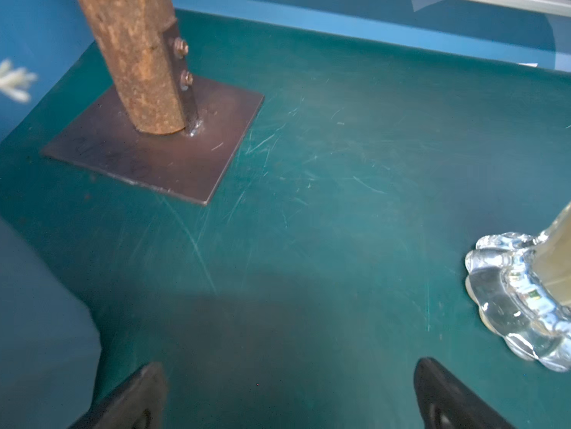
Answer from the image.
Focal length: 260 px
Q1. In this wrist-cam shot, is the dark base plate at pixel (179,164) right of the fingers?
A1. no

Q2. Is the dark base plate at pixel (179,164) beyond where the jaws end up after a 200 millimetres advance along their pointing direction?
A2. no

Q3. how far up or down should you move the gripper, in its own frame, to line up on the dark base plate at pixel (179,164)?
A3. 27 millimetres up

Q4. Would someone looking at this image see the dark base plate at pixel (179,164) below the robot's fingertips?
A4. no

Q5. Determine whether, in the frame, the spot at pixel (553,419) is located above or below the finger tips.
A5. below

